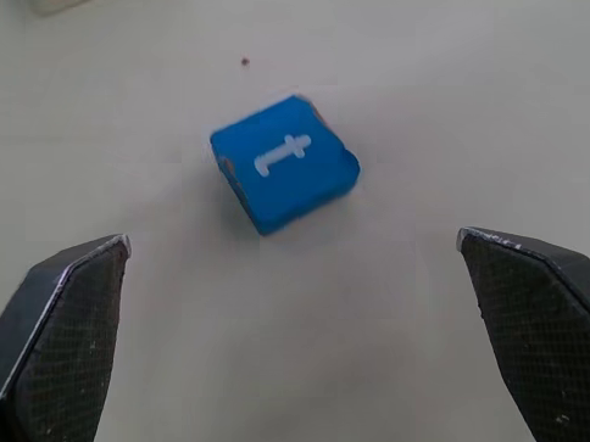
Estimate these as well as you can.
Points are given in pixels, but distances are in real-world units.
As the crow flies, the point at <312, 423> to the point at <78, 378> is 4.7 centimeters.
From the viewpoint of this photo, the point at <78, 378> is 7.0 centimeters away.
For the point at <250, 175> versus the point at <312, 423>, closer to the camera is the point at <312, 423>.
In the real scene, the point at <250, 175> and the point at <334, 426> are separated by 6.5 centimeters, point to point.
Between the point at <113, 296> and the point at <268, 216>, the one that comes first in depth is the point at <113, 296>.
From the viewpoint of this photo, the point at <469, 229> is 10.1 centimeters away.
